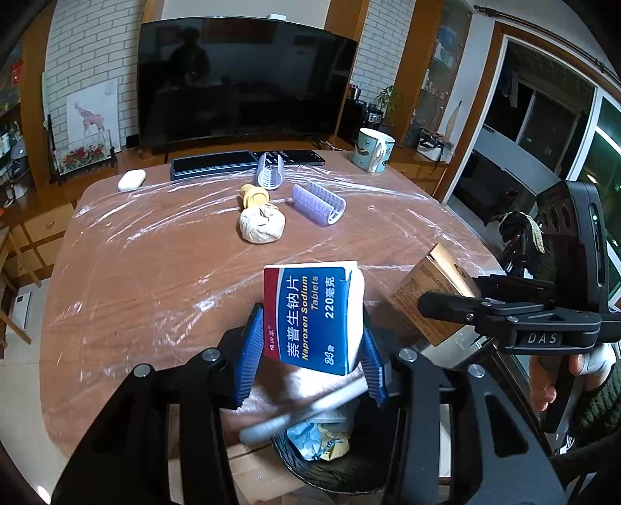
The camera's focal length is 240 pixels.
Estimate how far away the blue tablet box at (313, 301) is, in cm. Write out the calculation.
Actual span ≈ 4.5 cm
Edges: (313, 370), (314, 262)
Span in the image = sqrt((314 - 313)^2 + (370 - 262)^2) = 108 px
Distance from the camera = focal length * actual span / span in the image = 240 * 4.5 / 108 = 10.0 cm
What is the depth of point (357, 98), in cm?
150.6
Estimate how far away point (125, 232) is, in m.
0.239
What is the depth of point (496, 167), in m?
2.364
